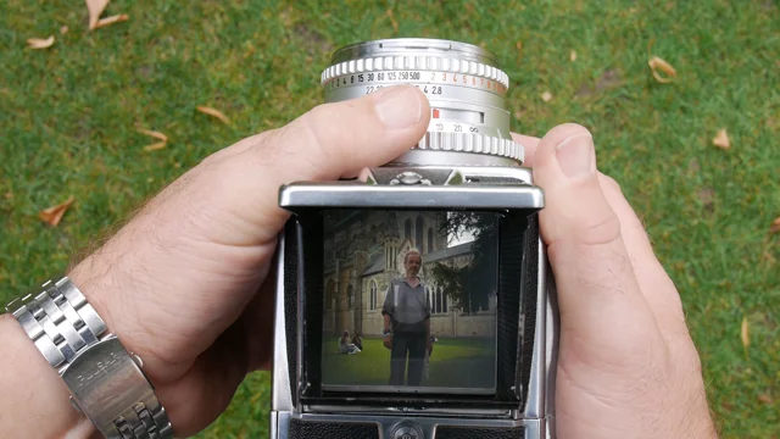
the silver metal trim at (408, 196) length (inches): 3
the viewfinder screen aperture needed (inches): 2
the lens barrel maximum length (inches): 3
the knurled metal ring at (416, 65) vs the silver metal trim at (408, 196) farther: knurled metal ring
